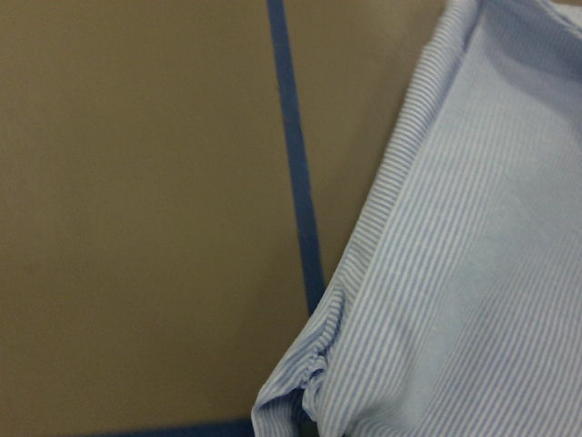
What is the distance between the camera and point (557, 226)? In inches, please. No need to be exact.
Roughly 8in.

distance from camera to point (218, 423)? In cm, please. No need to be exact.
19cm, roughly.

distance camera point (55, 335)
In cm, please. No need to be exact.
It's 20cm away.

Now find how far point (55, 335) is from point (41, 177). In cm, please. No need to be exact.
Best guess: 9cm.

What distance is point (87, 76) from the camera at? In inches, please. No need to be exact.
Point (87, 76) sits about 10in away.

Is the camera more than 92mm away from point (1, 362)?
yes

